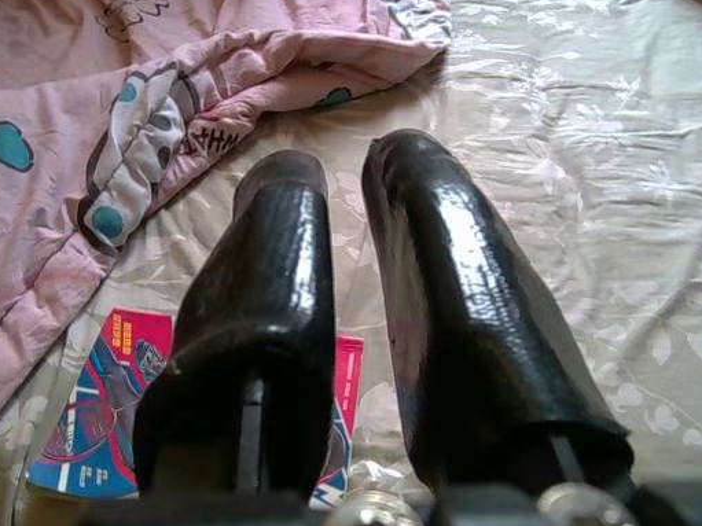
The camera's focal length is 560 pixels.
From the surface at x=613, y=241, how far is the surface at x=135, y=330? No need to be exact. Say it as you would aloud.
forty-four centimetres
Is the surface at x=389, y=54 out past 50 centimetres from the camera? (yes/no)
yes
Guess how far the surface at x=625, y=242 is from the lens. No need to be exact. Say it as you would aloud.
fifty-three centimetres
